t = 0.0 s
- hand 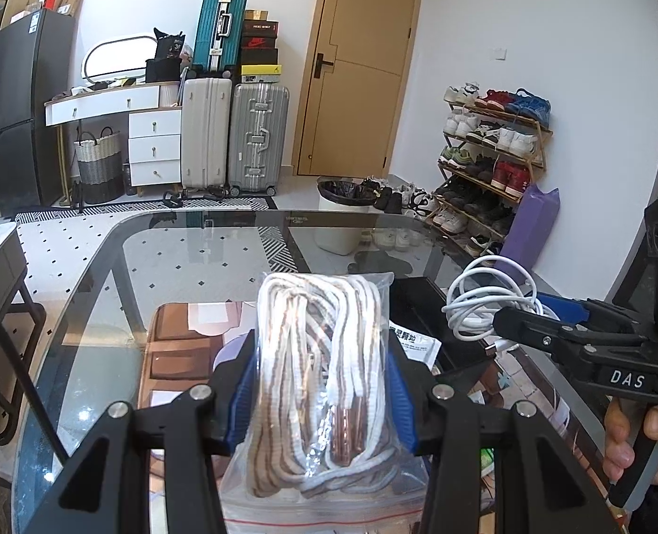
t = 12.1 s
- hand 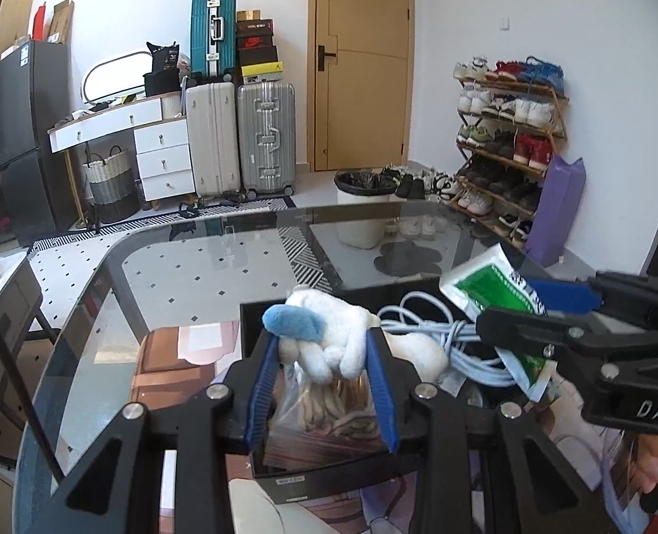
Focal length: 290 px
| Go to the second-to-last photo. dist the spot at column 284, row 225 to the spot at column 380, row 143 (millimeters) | 2292 |
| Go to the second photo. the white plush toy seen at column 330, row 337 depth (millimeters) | 123 |
